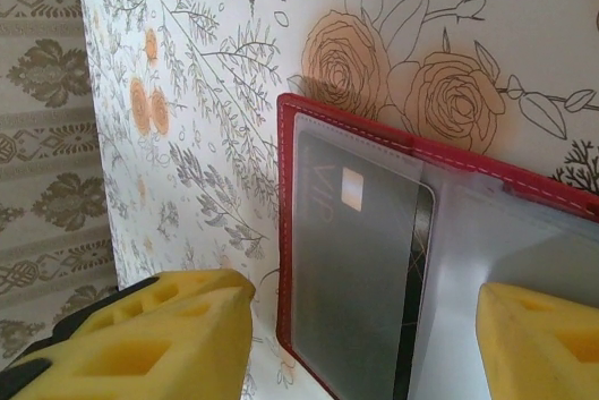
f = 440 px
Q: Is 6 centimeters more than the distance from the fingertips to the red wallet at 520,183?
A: yes
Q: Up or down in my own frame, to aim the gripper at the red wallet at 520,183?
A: up
